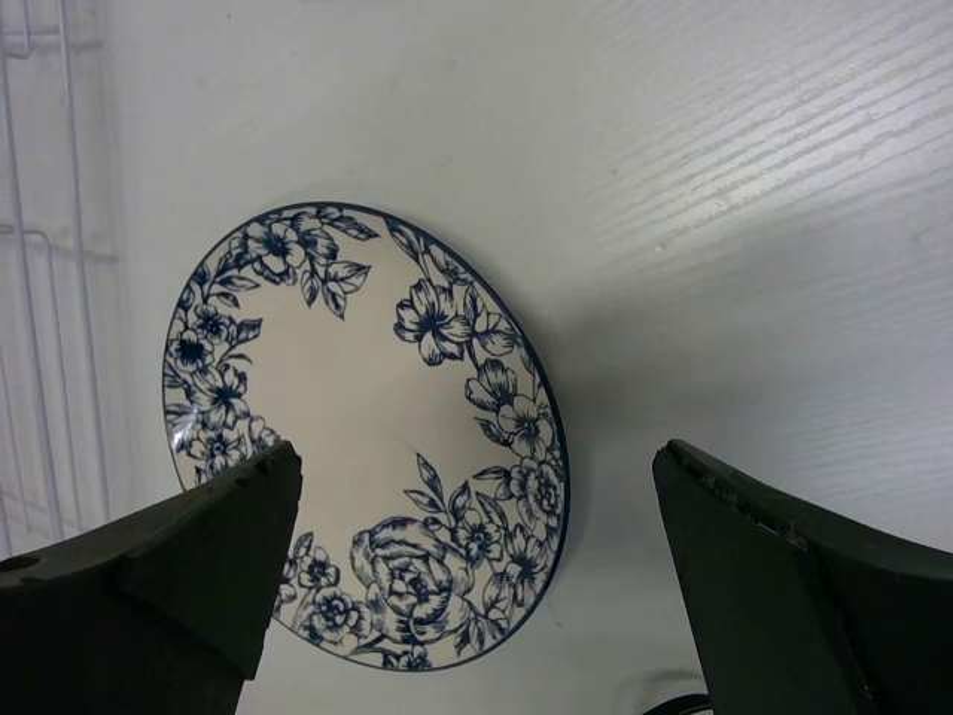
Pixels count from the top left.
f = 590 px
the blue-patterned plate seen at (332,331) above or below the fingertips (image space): Above.
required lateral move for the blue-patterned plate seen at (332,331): Left.
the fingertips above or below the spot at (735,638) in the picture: Above.
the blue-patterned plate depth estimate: 26.2 centimeters.
